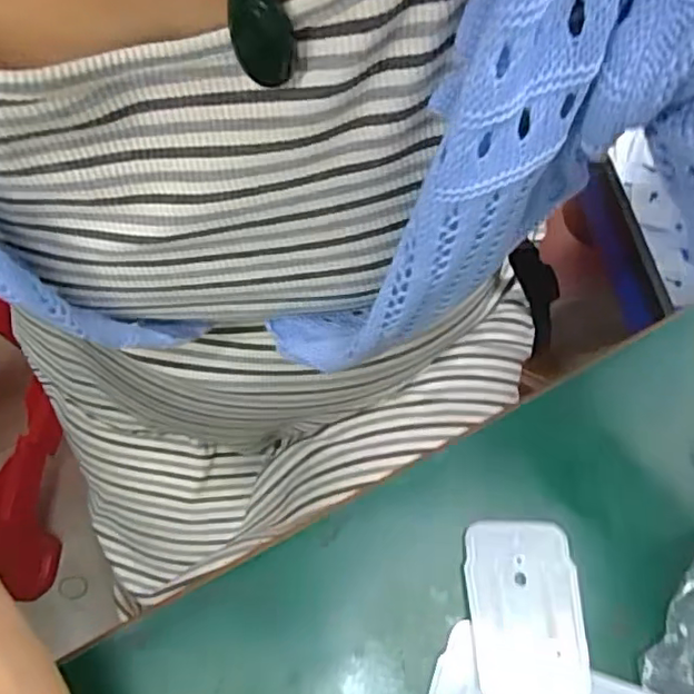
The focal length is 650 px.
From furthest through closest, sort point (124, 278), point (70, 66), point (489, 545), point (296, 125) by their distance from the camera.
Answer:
point (489, 545) > point (124, 278) > point (296, 125) > point (70, 66)

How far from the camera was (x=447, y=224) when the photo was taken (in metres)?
0.197

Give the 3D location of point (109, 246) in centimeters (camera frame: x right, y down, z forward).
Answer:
(-8.5, -3.6, 22.9)

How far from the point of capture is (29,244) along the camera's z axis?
0.230m

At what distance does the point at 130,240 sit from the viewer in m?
0.224

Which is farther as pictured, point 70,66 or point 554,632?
point 554,632

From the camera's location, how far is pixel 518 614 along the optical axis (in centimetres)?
27.0

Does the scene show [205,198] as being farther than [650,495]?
No

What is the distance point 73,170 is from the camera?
0.651 feet

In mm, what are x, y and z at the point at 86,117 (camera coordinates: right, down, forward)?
(-75, -66, 184)

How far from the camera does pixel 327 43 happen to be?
17.3 centimetres

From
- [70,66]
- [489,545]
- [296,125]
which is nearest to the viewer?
[70,66]

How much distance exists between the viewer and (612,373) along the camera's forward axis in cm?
33.7

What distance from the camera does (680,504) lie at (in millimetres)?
299

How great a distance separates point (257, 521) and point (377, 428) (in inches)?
4.66

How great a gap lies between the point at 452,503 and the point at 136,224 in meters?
0.181

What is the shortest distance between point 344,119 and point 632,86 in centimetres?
7.7

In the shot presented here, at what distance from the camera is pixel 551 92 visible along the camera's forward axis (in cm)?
17.2

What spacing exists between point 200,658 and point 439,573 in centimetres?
10.4

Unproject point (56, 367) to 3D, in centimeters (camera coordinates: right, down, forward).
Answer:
(-19.4, 1.3, 42.9)

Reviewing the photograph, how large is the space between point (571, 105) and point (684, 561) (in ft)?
0.681

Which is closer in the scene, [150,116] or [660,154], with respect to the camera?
[150,116]

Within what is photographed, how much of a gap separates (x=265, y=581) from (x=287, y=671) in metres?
0.036
